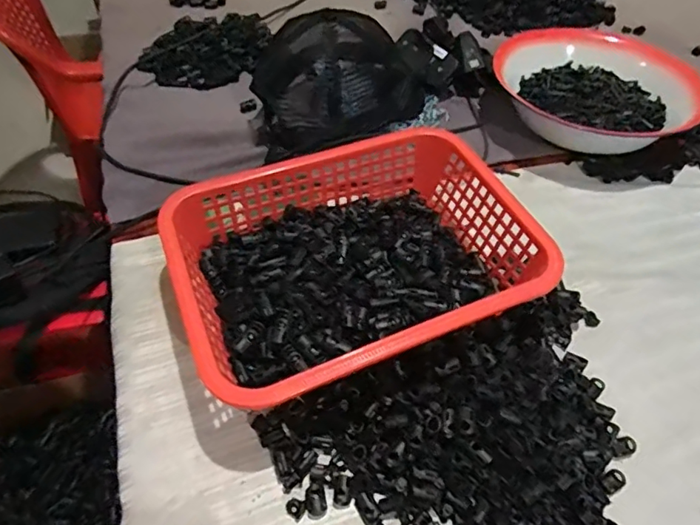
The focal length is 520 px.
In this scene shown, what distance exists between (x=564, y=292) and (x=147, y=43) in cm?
62.4

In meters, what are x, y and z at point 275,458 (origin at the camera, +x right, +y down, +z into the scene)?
(-0.056, 0.148, 0.392)

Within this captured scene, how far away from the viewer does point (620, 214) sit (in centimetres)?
58.8

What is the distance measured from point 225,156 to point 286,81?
110mm

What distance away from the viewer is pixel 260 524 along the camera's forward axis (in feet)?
1.222

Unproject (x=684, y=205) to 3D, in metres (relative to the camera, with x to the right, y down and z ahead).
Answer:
(0.387, -0.066, 0.604)

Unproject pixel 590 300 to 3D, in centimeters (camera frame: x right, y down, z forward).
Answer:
(23.4, 3.7, 50.8)

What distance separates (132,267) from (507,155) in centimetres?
44.4

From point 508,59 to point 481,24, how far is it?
17.8 centimetres

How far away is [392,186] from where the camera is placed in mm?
550

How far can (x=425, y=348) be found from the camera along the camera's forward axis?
0.423 metres

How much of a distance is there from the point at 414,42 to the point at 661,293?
44.1 centimetres

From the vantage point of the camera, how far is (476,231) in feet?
1.681

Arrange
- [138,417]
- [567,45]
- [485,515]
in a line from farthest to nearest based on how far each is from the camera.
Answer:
[567,45], [138,417], [485,515]

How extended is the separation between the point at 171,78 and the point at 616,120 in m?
0.566

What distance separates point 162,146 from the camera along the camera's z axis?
0.606m

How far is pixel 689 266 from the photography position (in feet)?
1.800

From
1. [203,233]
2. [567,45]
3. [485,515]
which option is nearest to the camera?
[485,515]

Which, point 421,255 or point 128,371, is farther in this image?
point 421,255

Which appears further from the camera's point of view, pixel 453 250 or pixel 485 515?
pixel 453 250

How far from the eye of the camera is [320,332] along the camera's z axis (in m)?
0.394

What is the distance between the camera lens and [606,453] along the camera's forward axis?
0.405 meters

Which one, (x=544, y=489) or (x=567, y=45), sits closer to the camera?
(x=544, y=489)
